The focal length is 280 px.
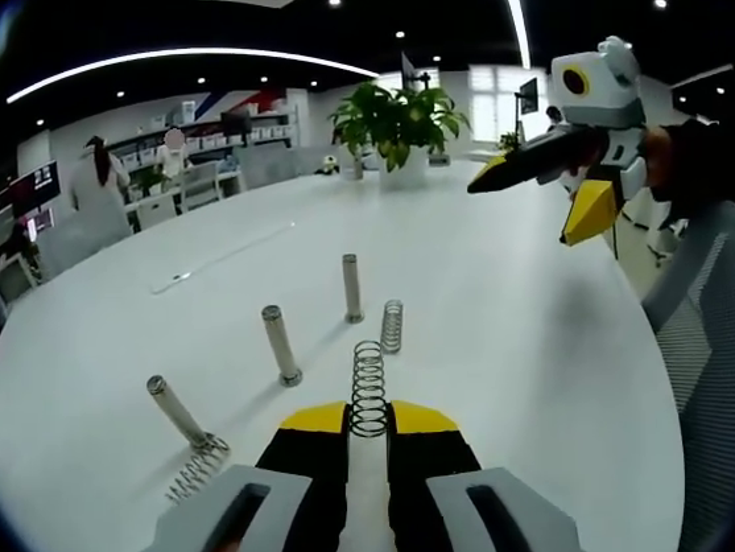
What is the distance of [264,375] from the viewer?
0.184 m

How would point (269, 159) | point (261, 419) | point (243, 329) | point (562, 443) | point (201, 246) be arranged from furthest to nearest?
point (269, 159)
point (201, 246)
point (243, 329)
point (261, 419)
point (562, 443)

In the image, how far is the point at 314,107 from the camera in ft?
20.318

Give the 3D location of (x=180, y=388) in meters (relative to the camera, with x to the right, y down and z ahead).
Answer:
(-0.144, 0.087, 0.166)

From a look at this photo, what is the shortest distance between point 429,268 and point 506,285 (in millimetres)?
90

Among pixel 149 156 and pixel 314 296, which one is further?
pixel 149 156

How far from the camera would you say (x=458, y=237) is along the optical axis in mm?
405

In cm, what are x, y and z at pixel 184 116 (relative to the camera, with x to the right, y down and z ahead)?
(-343.4, -294.5, 373.5)

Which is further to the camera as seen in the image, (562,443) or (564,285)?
(564,285)

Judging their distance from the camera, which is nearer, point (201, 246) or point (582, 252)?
point (582, 252)

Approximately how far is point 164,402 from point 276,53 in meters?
5.108

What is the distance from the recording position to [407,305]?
0.836 ft

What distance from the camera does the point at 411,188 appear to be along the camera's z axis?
2.589 feet

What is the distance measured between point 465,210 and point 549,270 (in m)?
0.279

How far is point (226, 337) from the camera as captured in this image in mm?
225

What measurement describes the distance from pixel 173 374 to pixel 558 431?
281 millimetres

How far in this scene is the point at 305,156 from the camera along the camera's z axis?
1.690m

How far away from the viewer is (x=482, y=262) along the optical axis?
0.323 metres

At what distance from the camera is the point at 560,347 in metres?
0.179

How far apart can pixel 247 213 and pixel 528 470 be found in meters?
0.749

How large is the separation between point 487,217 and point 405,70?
1.909 m

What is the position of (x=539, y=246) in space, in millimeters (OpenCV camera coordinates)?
(257, -44, 361)

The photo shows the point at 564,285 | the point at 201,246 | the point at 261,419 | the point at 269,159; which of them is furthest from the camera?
the point at 269,159
